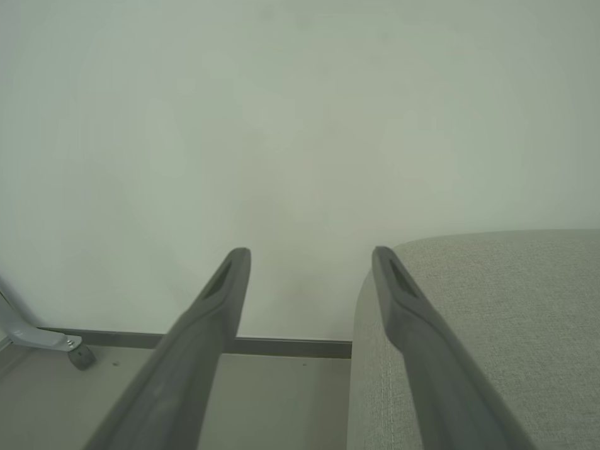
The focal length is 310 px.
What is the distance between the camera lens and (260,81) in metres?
0.43

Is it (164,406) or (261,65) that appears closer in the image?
(164,406)

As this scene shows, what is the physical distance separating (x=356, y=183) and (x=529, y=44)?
257 mm

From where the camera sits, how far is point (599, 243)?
0.32 metres

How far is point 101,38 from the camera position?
452 millimetres

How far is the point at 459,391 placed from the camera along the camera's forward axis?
0.06 metres

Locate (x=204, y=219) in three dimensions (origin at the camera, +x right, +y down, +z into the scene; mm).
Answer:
(-165, -9, 555)

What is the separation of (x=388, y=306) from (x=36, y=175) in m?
0.73

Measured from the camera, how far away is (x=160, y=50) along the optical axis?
44.1 centimetres

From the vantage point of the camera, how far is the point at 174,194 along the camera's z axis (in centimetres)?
54.5

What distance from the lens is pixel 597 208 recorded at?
0.39 meters

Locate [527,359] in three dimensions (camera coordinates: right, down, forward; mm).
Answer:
(167, 98, 205)

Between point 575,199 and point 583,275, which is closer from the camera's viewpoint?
point 583,275

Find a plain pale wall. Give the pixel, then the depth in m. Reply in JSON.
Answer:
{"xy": [298, 124], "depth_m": 0.442}

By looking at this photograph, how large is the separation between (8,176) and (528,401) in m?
0.85

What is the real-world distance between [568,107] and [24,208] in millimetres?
923

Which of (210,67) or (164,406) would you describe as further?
(210,67)

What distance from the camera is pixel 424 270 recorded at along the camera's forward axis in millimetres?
337
